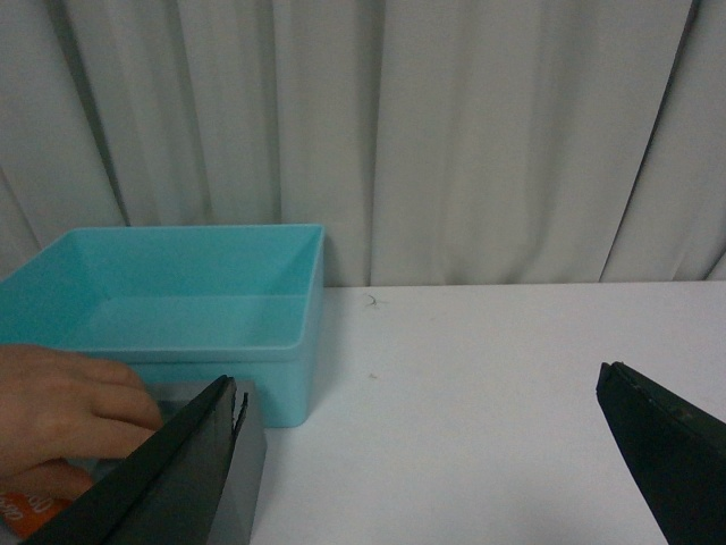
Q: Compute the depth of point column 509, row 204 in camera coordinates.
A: 0.567 m.
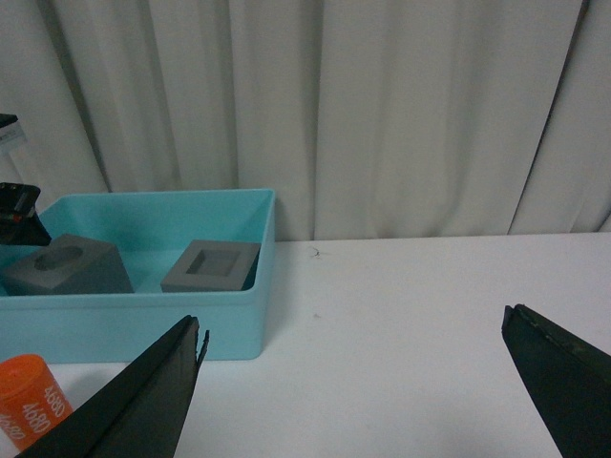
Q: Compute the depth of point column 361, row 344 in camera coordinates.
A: 0.435 m.
